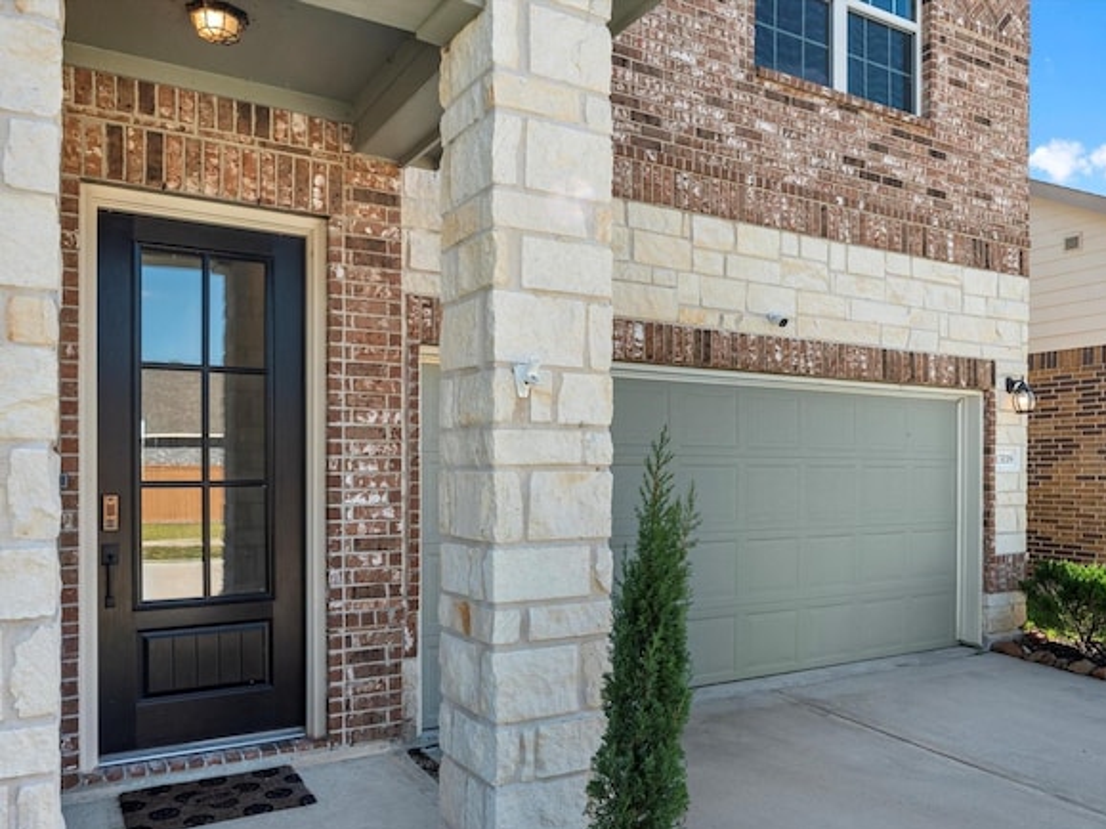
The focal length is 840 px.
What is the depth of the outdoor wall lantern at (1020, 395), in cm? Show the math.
Edge pixels: (1011, 376), (1028, 414)
Actual size: about 34.2 cm
Size in pixels = sqrt((1028 - 1011)^2 + (414 - 376)^2) = 42 px
Distance = focal length * actual size / size in pixels = 840 * 34.2 / 42 = 684.0 cm
